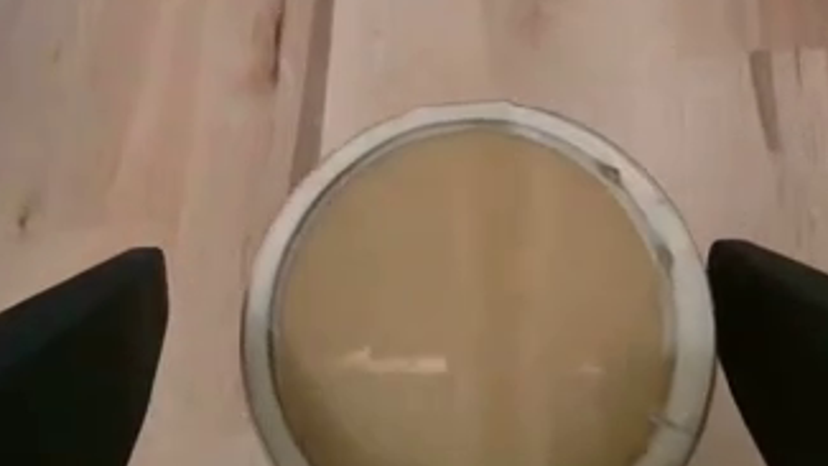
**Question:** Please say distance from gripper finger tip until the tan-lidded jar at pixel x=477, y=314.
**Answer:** 1.3 cm

